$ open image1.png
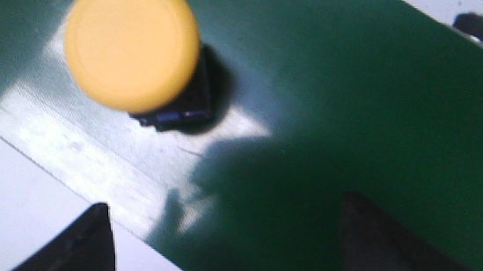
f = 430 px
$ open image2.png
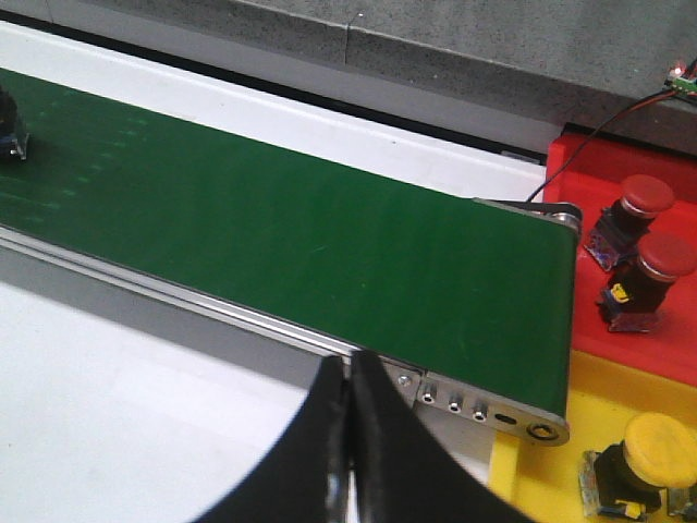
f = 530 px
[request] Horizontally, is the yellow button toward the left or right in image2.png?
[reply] Right
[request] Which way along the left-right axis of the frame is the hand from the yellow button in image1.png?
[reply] Right
